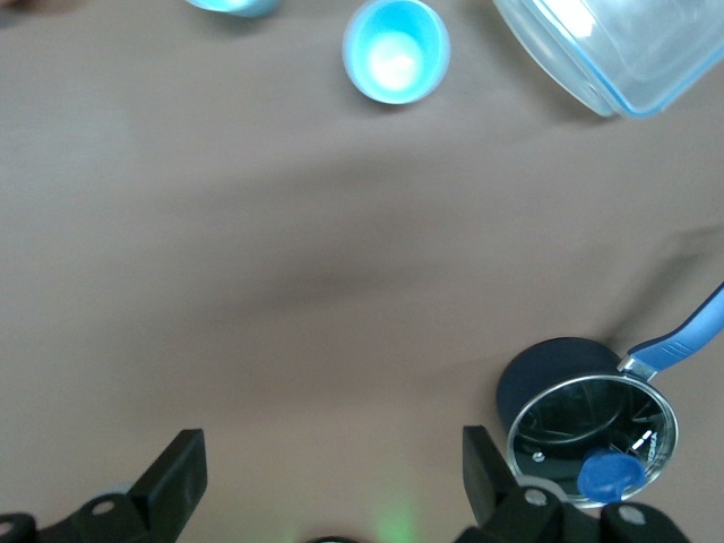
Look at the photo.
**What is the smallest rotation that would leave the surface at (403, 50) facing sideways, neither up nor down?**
approx. 88 degrees

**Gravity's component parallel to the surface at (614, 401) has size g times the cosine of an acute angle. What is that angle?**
approx. 76 degrees

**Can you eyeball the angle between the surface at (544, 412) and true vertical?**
approx. 72 degrees

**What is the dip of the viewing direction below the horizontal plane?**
approx. 69 degrees

